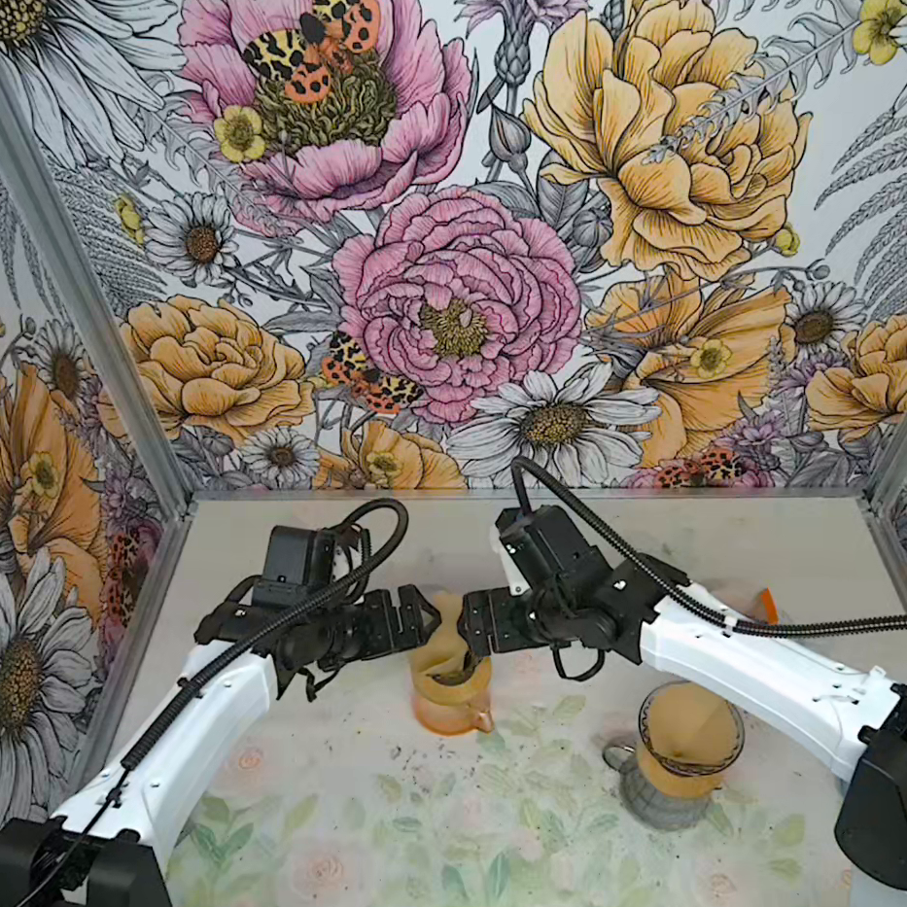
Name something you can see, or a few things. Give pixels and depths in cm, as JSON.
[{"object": "clear grey glass carafe", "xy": [618, 748], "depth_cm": 86.9}, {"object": "orange glass carafe", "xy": [446, 719], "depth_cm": 97.3}, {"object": "wooden ring holder front", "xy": [658, 779], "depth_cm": 80.8}]
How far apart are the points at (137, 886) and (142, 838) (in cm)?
3.2
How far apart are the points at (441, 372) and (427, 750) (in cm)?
55.0
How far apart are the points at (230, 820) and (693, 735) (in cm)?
55.6
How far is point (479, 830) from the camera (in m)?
0.879
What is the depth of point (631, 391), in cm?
114.0
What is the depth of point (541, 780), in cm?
92.2
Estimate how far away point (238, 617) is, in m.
0.607
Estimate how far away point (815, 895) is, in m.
0.835
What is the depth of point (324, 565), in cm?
68.3
